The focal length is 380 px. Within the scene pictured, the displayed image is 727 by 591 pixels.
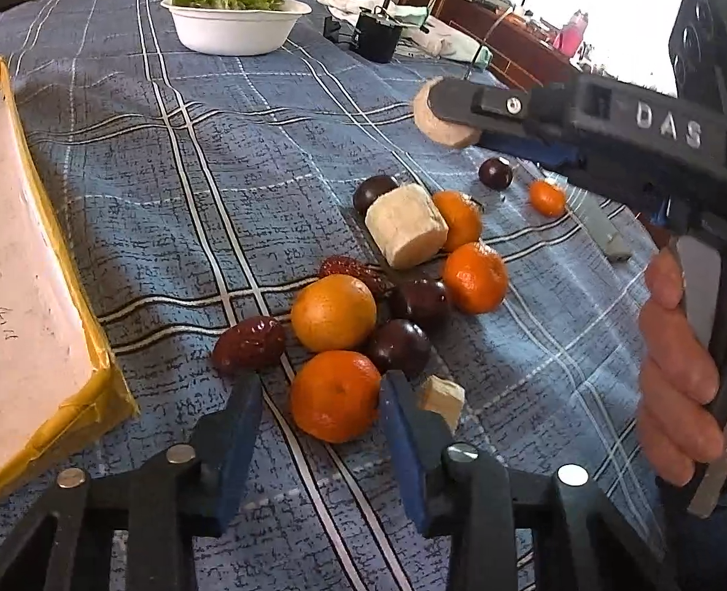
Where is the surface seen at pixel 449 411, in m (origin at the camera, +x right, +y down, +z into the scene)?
(0.034, 0.045, 0.138)

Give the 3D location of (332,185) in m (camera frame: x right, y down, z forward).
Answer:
(-0.018, -0.067, 0.225)

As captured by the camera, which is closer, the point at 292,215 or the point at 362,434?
the point at 362,434

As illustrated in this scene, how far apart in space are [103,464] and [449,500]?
112 millimetres

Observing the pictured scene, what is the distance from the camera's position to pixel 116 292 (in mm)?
132

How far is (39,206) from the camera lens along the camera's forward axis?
103 millimetres

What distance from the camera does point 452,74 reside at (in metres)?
0.457

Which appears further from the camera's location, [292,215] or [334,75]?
[334,75]

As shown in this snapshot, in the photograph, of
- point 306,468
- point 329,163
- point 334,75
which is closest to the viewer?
point 306,468

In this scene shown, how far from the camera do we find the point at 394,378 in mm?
114

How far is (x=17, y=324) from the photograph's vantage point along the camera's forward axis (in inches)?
4.23

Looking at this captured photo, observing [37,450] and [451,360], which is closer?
[37,450]

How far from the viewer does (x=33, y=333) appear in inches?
4.31

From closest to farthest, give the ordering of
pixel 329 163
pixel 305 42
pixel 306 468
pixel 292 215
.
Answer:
pixel 306 468, pixel 292 215, pixel 329 163, pixel 305 42

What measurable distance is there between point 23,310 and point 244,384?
0.364 feet

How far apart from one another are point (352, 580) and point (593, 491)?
89mm

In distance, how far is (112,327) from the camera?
0.125 meters

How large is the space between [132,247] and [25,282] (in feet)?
0.186

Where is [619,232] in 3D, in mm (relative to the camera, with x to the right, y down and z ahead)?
(287, -65, 344)

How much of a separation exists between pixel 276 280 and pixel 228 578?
0.417ft

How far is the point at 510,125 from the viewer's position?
12.4cm

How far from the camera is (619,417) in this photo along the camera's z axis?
0.191 metres

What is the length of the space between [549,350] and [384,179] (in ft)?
0.455
